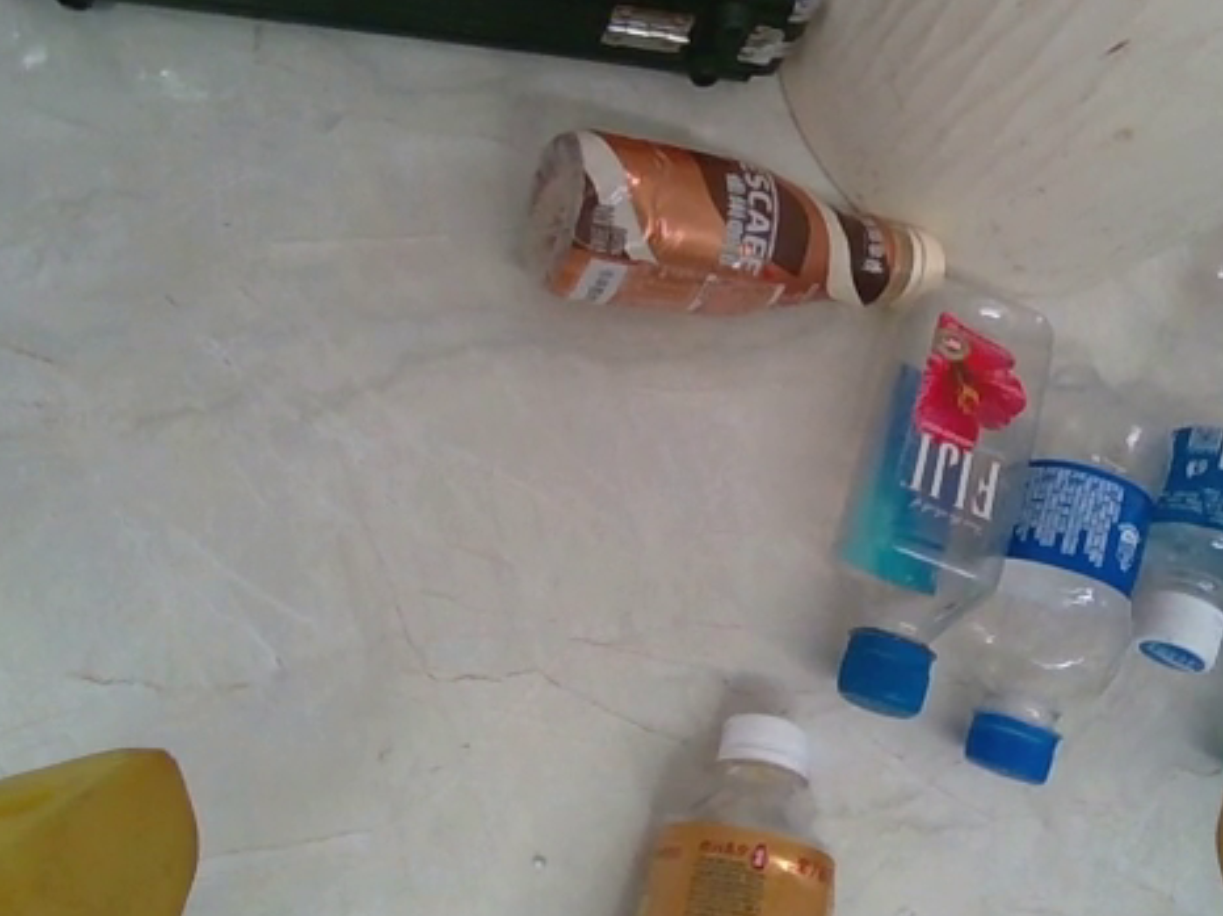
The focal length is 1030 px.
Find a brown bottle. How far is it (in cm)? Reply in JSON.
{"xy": [712, 234], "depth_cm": 35.4}
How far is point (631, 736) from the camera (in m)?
0.354
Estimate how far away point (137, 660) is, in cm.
31.2
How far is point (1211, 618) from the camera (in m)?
0.393
